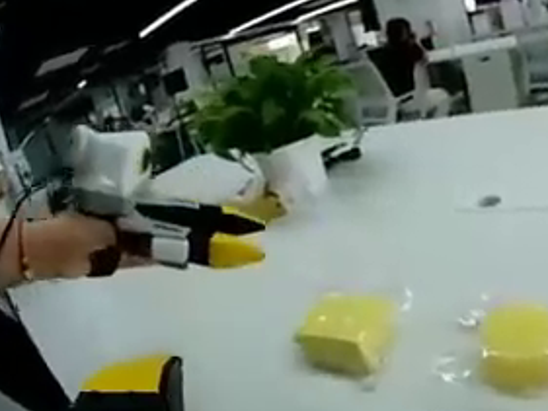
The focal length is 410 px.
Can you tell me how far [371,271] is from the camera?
54.4cm

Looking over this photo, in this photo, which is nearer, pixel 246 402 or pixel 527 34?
pixel 246 402

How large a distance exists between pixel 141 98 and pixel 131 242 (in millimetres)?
6054

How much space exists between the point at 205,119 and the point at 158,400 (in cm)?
86.2

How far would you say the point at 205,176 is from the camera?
5.151ft

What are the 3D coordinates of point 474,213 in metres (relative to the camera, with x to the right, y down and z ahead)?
(0.302, 0.014, 0.571)

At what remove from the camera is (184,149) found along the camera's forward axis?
17.598 ft

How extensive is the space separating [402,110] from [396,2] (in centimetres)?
285.3

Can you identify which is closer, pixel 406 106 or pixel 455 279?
pixel 455 279

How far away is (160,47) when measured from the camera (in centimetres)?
580.3

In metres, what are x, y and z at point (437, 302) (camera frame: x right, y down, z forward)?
(0.179, 0.113, 0.427)

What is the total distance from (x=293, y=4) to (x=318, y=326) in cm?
578.4

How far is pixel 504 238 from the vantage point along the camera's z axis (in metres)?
0.480

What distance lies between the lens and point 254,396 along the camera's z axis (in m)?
0.407

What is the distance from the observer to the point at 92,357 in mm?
596

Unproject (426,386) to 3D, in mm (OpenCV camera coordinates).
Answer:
(127, 167, 328)

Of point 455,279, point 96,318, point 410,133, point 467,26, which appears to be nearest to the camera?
point 455,279

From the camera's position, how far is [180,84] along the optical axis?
5.486 metres

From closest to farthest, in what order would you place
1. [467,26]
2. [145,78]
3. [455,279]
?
1. [455,279]
2. [467,26]
3. [145,78]

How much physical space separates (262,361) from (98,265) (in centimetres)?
21.3

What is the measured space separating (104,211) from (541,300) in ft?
1.414

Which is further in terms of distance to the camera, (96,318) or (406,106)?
(406,106)

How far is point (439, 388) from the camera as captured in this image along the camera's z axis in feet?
1.044
